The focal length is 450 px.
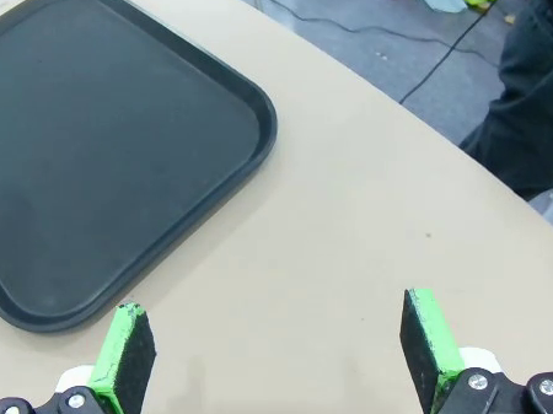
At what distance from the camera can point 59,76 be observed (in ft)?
1.188

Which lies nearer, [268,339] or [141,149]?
[268,339]

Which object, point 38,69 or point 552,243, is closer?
point 552,243

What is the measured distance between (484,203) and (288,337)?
0.192 metres

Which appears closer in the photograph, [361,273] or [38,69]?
[361,273]

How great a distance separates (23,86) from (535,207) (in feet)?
4.900

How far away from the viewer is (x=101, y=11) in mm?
408

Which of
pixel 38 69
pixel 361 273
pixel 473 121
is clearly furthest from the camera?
pixel 473 121

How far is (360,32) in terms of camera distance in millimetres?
1651

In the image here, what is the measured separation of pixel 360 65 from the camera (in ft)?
5.111

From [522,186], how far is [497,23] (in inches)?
60.96

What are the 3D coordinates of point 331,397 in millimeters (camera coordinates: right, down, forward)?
(33, 118, 258)

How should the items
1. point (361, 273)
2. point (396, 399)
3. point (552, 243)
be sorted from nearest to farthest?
point (396, 399) < point (361, 273) < point (552, 243)

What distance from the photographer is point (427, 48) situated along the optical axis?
1.654 m

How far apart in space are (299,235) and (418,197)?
100mm

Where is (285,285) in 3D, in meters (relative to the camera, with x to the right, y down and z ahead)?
(0.006, 0.052, 0.291)

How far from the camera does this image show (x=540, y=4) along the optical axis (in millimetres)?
474

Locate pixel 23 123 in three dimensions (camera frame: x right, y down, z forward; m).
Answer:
(-0.215, -0.071, 0.335)

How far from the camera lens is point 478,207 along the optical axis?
33.4cm

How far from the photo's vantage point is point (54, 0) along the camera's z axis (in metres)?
0.416

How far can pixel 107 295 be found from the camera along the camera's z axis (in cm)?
26.4

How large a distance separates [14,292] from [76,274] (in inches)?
1.94

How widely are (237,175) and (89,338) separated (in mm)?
152
